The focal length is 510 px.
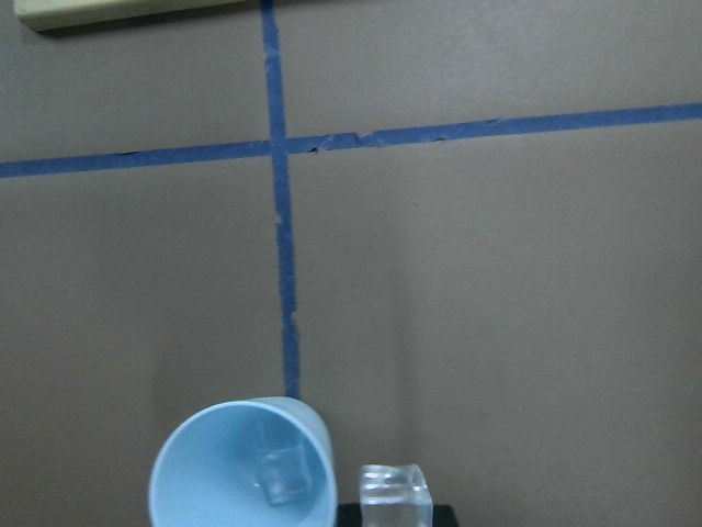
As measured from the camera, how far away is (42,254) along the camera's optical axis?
312mm

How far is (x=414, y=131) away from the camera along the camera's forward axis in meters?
0.307

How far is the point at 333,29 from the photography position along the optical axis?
317mm

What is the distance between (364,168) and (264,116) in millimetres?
70

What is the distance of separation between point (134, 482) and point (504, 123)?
30.3cm

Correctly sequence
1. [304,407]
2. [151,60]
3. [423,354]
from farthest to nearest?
[151,60]
[423,354]
[304,407]

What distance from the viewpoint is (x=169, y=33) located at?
0.323 meters

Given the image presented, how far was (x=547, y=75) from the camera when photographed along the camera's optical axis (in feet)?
1.005

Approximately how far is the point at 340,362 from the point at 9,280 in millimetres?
210

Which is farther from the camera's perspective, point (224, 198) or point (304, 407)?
point (224, 198)

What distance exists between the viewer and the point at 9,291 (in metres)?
0.310

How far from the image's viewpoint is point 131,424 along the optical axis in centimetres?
29.8

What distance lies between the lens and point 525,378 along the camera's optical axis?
288 millimetres

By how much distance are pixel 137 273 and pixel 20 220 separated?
84 millimetres

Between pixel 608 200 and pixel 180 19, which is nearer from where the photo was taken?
pixel 608 200

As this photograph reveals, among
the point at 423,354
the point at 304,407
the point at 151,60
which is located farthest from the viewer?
the point at 151,60

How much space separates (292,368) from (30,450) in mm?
164

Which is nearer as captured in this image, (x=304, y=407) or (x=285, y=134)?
(x=304, y=407)

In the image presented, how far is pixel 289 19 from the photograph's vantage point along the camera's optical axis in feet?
1.048

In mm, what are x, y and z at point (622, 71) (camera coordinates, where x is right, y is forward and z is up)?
(162, 304, 114)

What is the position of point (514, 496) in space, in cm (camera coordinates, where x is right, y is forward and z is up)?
(9.0, 28.1, -13.0)

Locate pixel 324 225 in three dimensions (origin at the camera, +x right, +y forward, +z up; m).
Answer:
(-0.017, 0.304, 0.022)

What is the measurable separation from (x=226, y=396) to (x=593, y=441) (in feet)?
0.689
